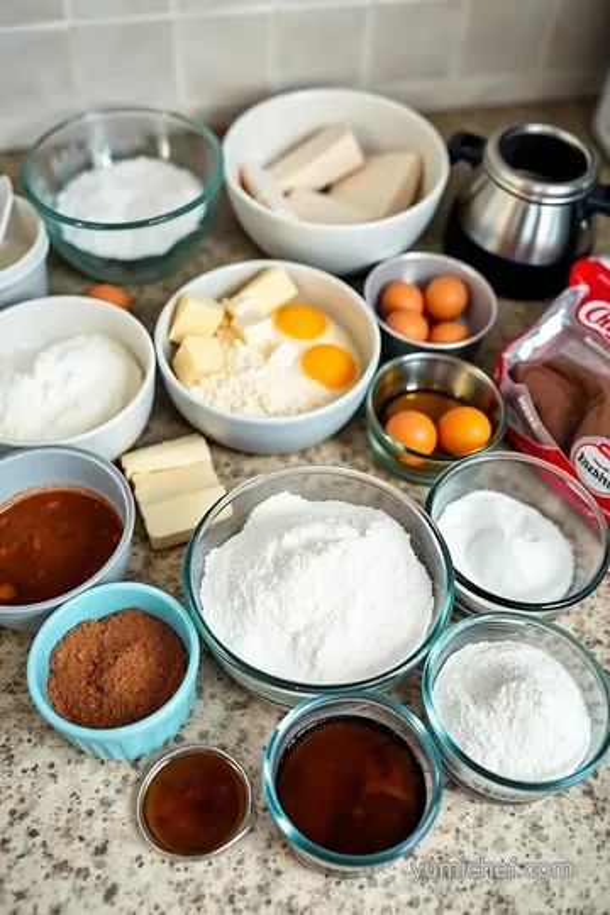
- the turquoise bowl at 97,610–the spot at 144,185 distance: 0.5 m.
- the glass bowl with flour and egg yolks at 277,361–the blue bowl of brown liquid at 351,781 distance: 0.4 m.
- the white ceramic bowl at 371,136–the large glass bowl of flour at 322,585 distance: 0.5 m.
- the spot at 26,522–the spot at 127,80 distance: 0.5 m.
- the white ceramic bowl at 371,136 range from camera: 1.4 m.
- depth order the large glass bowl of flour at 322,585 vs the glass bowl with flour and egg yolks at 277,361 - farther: The glass bowl with flour and egg yolks.
